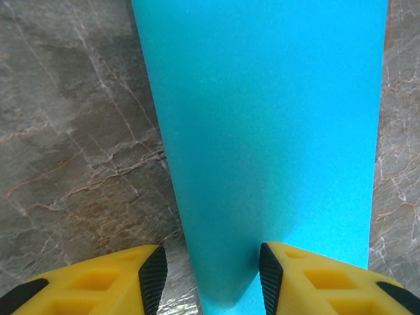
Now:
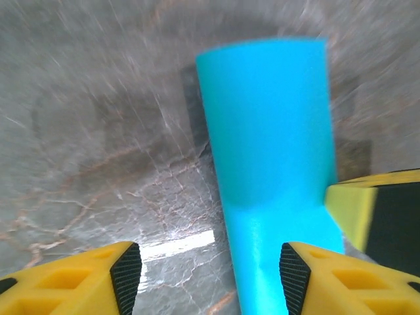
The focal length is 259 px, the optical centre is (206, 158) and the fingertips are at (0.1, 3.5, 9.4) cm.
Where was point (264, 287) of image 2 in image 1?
out of view
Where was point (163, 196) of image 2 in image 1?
[103, 208]
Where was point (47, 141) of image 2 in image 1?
out of view
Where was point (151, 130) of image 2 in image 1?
[73, 95]
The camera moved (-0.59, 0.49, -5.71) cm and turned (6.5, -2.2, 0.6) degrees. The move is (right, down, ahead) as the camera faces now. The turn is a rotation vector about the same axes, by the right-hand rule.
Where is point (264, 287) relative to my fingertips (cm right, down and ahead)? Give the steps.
Match in image 1: out of view, so can't triangulate
Depth ~ 14.8 cm
Right of the camera = (x - centre x) * depth / focal length = (264 - 206) * 14.8 / 259 = 3.3 cm
Down from the camera = (y - centre y) * depth / focal length = (287 - 158) * 14.8 / 259 = 7.4 cm
From the fingertips = (right, down, depth) - fingertips = (3.3, 7.4, 14.8) - (0.1, 3.5, 9.4) = (3.2, 3.9, 5.4) cm
Is that point where the fingertips would close? no
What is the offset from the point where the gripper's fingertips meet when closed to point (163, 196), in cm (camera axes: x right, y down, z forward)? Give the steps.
Match in image 1: (103, 208)
Lens distortion: small
Without the rotation = (103, 208) rotated by (-6.5, 2.2, -0.6) degrees = (112, 239)
Shift in x = 112 - 163 = -51 px
Pixels from centre = 112 - 206 = -94 px
Depth = (focal length * move right - pixels from centre * move ahead) / shift = (259 * (-0.59) - (-94) * (-5.71)) / (-51) = (-152.81 - 536.74) / (-51) = -689.55 / (-51) = 13.5 cm
Right of the camera = (x - centre x) * depth / focal length = (163 - 206) * 13.5 / 259 = -2.2 cm
Down from the camera = (y - centre y) * depth / focal length = (196 - 158) * 13.5 / 259 = 2.0 cm
From the fingertips = (right, down, depth) - fingertips = (-2.2, 2.0, 13.5) - (0.1, 3.5, 9.4) = (-2.3, -1.5, 4.1) cm
Is that point where the fingertips would close? no
